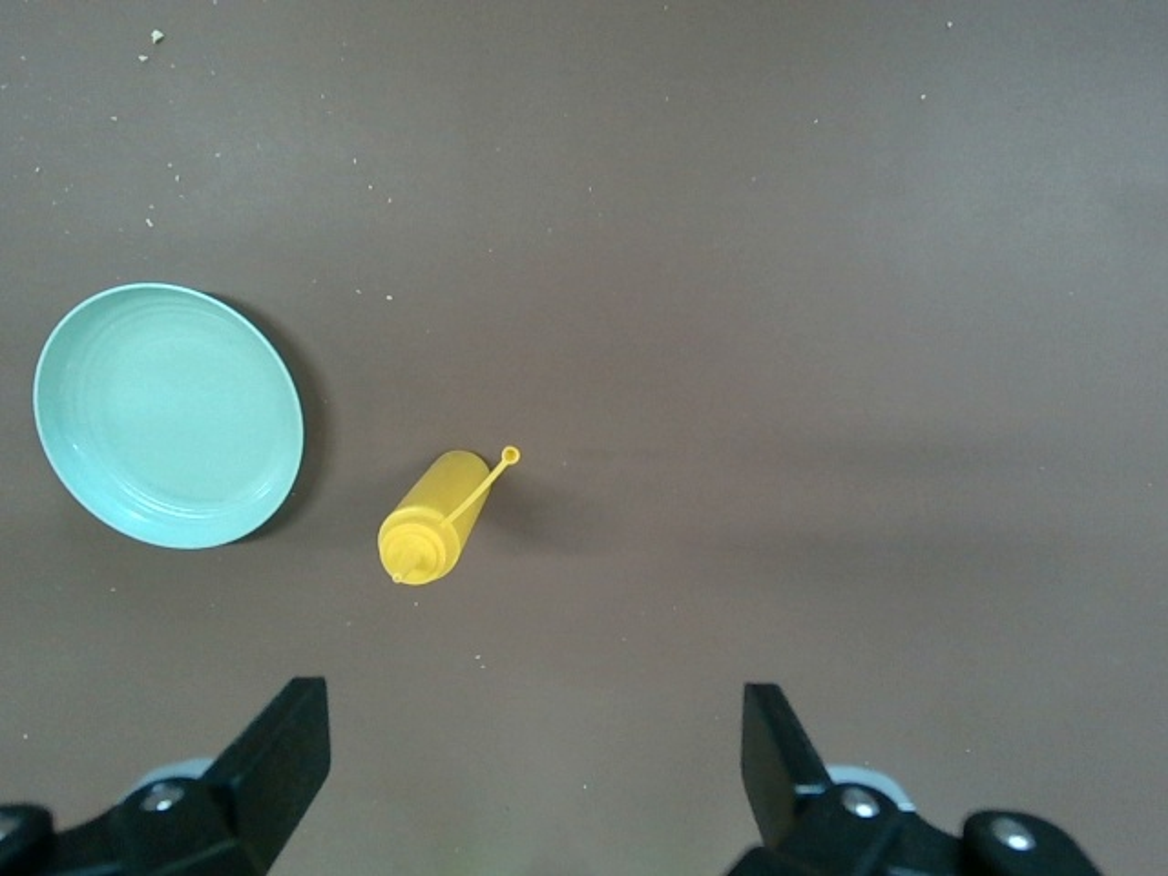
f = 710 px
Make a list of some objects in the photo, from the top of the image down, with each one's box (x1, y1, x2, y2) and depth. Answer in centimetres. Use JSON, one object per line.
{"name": "light blue plate", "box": [35, 283, 303, 549], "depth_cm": 53.3}
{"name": "yellow squeeze bottle", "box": [378, 445, 520, 586], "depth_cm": 39.4}

